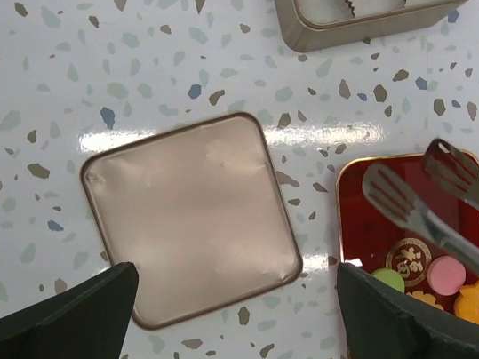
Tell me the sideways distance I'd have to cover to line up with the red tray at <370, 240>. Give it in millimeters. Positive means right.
136
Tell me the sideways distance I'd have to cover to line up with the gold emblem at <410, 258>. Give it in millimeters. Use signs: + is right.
184
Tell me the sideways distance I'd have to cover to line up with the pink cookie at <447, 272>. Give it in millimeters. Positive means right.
226
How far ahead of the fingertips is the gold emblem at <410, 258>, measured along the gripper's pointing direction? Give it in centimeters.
13.8
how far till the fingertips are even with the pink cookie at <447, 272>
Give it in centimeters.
12.5
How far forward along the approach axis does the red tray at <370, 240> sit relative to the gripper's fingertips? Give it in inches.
5.9
